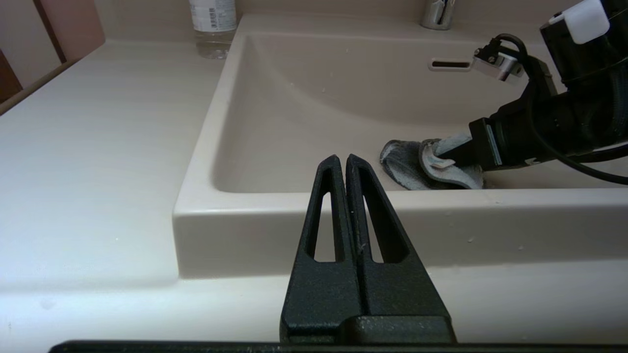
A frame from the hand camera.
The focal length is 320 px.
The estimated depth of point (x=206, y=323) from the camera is 18 centimeters.
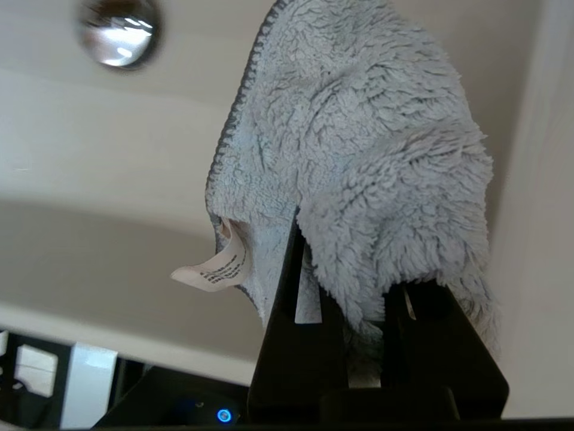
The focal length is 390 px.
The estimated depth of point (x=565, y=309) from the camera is 21 centimeters.
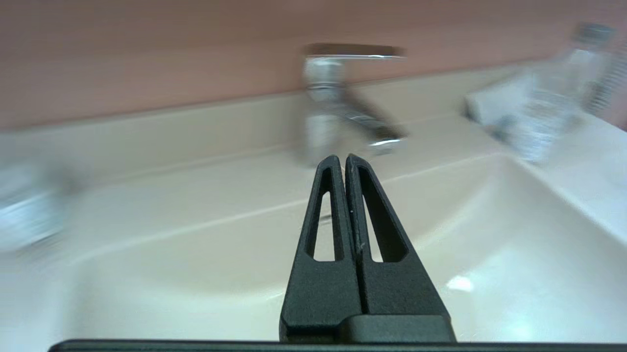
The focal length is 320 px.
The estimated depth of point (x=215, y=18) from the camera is 36 centimeters.
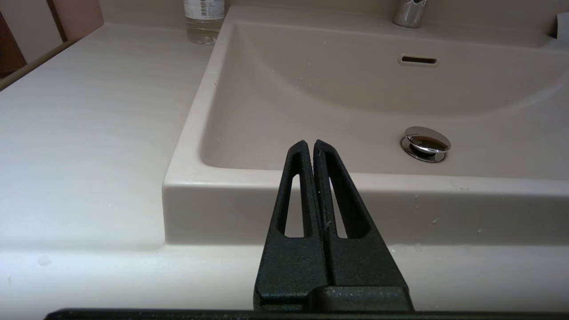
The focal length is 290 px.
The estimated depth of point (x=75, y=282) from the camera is 17 centimeters.
